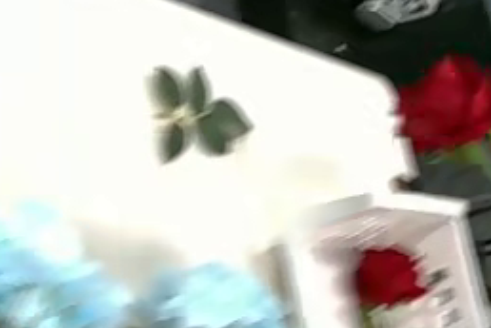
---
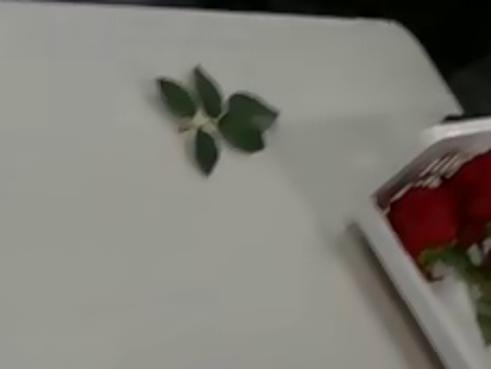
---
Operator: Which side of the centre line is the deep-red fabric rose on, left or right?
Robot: Right.
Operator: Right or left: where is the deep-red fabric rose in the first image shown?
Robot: Right.
